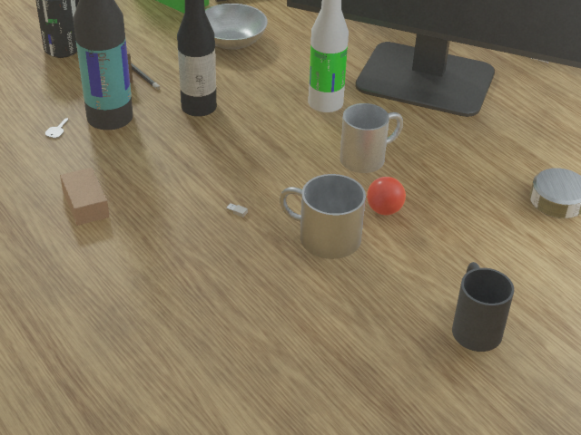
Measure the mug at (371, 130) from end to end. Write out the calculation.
Real span ≈ 10.5 cm
Endpoints: (368, 172), (374, 105)
Span in the image = sqrt((374 - 368)^2 + (172 - 105)^2) = 67 px
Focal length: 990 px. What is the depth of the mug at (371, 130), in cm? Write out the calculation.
Distance from the camera = focal length * real span / span in the image = 990 * 10.5 / 67 = 155.1 cm
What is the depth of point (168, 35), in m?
1.824
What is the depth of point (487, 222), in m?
1.455
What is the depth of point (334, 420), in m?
1.179
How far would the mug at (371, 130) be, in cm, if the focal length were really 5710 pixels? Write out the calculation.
Distance from the camera = focal length * real span / span in the image = 5710 * 10.5 / 67 = 894.9 cm
